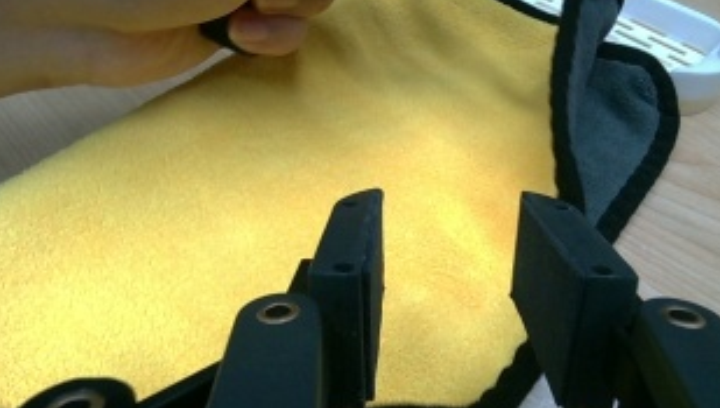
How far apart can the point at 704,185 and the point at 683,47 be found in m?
0.09

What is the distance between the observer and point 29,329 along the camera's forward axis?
15.8 cm

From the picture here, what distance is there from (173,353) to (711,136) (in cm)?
24.9

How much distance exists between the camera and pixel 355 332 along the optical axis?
77mm

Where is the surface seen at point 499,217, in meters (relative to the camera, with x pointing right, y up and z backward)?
(0.055, -0.006, -0.196)

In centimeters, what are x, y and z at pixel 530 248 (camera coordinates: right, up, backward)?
(3.3, -0.9, -9.5)

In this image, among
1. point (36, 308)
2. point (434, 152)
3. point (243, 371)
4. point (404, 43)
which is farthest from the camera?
point (404, 43)

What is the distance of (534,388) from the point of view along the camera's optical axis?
0.500 ft

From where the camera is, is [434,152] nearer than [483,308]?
No

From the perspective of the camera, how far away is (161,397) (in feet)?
0.22

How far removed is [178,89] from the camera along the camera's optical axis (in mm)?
222

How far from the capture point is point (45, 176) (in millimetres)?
187

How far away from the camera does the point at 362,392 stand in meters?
0.08

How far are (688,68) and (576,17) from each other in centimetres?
7.6

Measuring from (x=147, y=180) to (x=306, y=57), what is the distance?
9.3 cm

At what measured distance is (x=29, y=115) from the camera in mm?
243

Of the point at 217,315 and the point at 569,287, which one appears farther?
the point at 217,315

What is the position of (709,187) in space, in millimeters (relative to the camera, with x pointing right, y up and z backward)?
(153, 7, -207)

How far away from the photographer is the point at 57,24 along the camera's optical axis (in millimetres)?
164

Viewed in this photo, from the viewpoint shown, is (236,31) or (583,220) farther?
(236,31)

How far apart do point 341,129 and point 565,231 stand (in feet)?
0.49

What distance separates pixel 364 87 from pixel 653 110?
0.444 ft

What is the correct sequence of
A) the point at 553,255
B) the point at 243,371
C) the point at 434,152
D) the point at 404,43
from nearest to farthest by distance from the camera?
the point at 243,371
the point at 553,255
the point at 434,152
the point at 404,43
